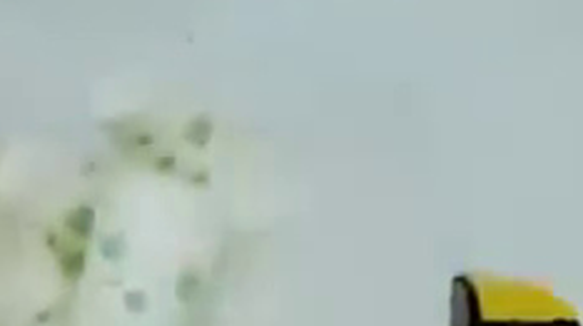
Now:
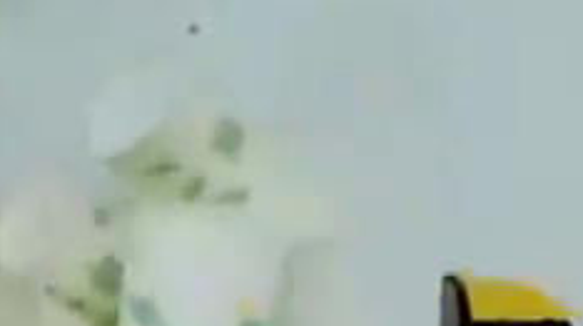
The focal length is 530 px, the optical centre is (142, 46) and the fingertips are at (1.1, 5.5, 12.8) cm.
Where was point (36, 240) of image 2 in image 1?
[23, 181]
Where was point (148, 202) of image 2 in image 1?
[125, 165]
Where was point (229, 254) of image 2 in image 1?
[184, 218]
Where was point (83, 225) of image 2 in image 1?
[69, 173]
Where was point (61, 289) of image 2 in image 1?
[40, 225]
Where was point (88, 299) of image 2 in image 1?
[60, 237]
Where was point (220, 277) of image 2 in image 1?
[174, 234]
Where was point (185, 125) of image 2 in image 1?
[164, 113]
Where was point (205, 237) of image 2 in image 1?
[168, 201]
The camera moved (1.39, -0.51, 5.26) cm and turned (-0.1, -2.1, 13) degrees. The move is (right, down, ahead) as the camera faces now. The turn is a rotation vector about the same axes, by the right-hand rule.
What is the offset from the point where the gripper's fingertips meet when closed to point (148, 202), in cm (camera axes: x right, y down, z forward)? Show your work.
In image 1: (125, 165)
Lens distortion: small
Corrected for the turn = (125, 165) rotated by (0.1, 2.1, -13) degrees = (171, 163)
Parallax in y = 163 - 202 = -39 px
Pixels from centre = 163 - 46 = 117 px
Depth = (focal length * move down - pixels from centre * move ahead) / parallax = (530 * (-0.51) - 117 * 5.26) / (-39) = (-270.3 - 615.42) / (-39) = -885.72 / (-39) = 22.7 cm
Right of the camera ~ 0.2 cm
Down from the camera ~ 6.9 cm
From the fingertips = (right, down, depth) - fingertips = (0.2, 6.9, 22.7) - (1.1, 5.5, 12.8) = (-0.9, 1.4, 9.9) cm
If I closed now, would that point be between the fingertips? no
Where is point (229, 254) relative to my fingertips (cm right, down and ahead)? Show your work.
In image 1: (184, 218)
Lens distortion: too large to triangulate
Depth ~ 18.8 cm
Right of the camera ~ 3.3 cm
Down from the camera ~ 7.9 cm
From the fingertips = (right, down, depth) - fingertips = (3.3, 7.9, 18.8) - (1.1, 5.5, 12.8) = (2.2, 2.4, 6.0) cm
If I closed now, would that point be between the fingertips? no
